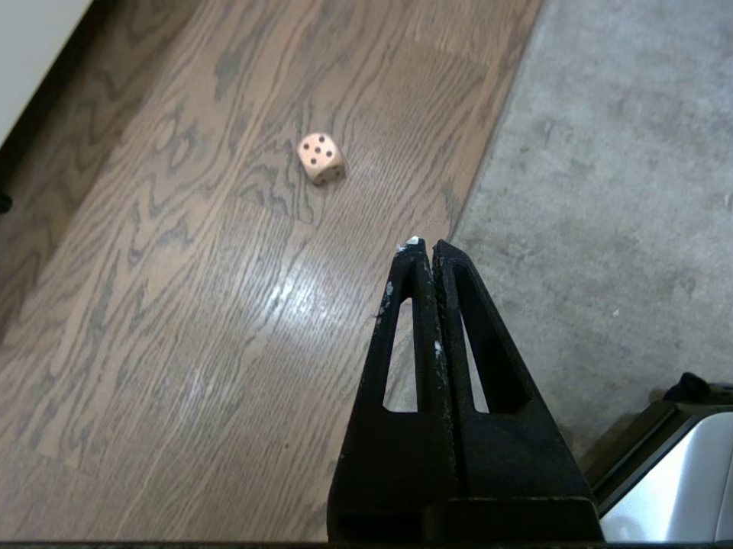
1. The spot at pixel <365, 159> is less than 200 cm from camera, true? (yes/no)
Yes
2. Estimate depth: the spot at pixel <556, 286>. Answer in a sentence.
The image puts the spot at pixel <556, 286> at a depth of 62.1 cm.
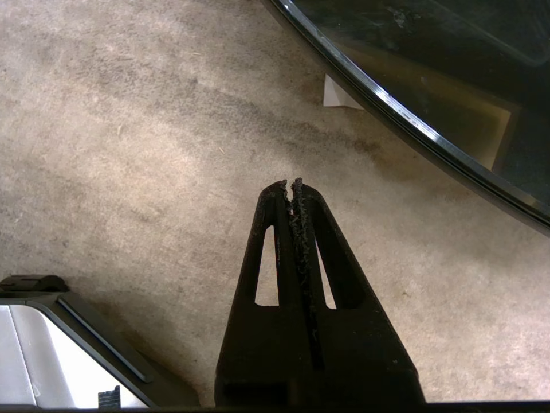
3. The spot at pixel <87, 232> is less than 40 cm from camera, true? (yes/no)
No
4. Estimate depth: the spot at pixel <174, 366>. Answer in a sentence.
The image puts the spot at pixel <174, 366> at a depth of 56.3 cm.
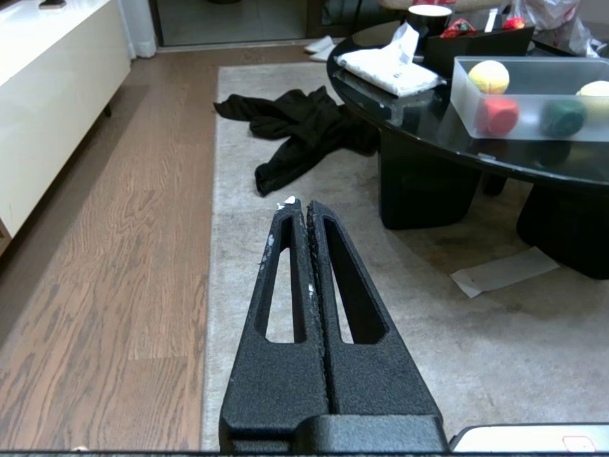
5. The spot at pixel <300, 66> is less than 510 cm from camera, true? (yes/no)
Yes
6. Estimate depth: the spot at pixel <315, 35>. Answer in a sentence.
The image puts the spot at pixel <315, 35> at a depth of 250.6 cm.
